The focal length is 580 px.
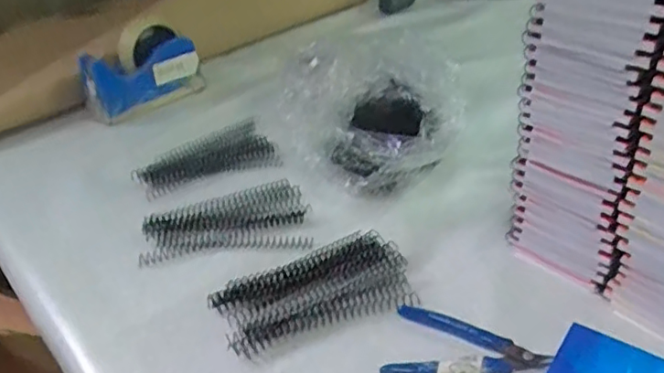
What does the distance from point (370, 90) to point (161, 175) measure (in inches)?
10.86

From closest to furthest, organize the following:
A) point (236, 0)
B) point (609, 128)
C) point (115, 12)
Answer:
1. point (609, 128)
2. point (236, 0)
3. point (115, 12)

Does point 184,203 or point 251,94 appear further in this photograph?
point 251,94

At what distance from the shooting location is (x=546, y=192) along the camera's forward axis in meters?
0.500

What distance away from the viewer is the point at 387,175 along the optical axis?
0.582m

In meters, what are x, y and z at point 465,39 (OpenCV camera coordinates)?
(0.235, -0.257, 1.020)

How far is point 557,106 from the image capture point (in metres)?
0.462

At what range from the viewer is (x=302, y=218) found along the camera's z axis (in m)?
0.601

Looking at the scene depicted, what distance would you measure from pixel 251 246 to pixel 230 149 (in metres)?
0.179

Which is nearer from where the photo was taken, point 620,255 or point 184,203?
point 620,255

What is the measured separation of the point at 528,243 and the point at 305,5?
76.8 centimetres

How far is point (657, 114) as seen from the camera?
1.285ft

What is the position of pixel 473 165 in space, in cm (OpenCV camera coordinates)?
(16.9, -2.5, 69.8)

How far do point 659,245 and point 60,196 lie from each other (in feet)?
2.165

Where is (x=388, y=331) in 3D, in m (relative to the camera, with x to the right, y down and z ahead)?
(0.045, 0.117, 0.470)

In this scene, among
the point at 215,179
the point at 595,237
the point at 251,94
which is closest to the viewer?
the point at 595,237

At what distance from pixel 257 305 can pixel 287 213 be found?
0.456ft

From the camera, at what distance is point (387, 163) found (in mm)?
570

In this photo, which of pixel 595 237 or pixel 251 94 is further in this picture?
pixel 251 94

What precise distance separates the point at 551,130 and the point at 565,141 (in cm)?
1.4

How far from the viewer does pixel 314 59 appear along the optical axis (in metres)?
0.628

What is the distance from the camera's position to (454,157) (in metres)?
0.703

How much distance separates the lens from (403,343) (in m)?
0.458
